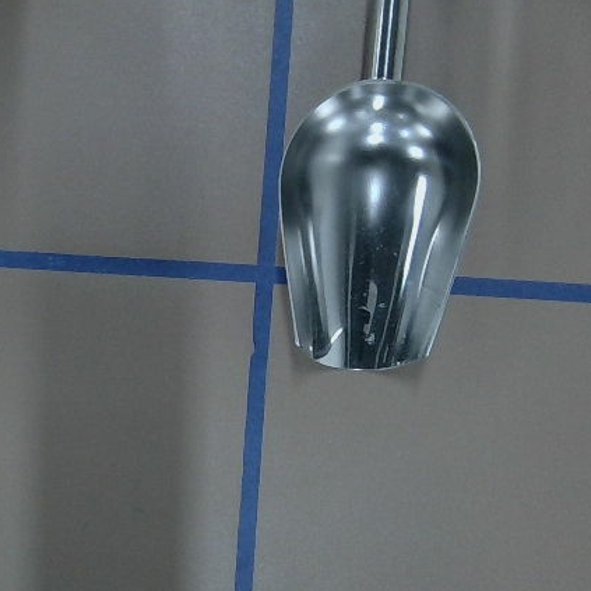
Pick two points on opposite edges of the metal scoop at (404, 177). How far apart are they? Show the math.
Physical size ≈ 9.9 cm
Endpoints: (281, 177), (479, 177)
Size in the image = 479 - 281 = 198 px
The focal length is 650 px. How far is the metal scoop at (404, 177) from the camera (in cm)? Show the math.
Depth = focal length * physical size / size in the image = 650 * 9.9 / 198 = 32.5 cm
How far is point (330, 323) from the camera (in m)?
0.339
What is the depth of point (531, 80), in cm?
35.0
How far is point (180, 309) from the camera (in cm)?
36.7
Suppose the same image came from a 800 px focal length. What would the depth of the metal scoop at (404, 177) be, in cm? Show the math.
Depth = focal length * physical size / size in the image = 800 * 9.9 / 198 = 40.0 cm
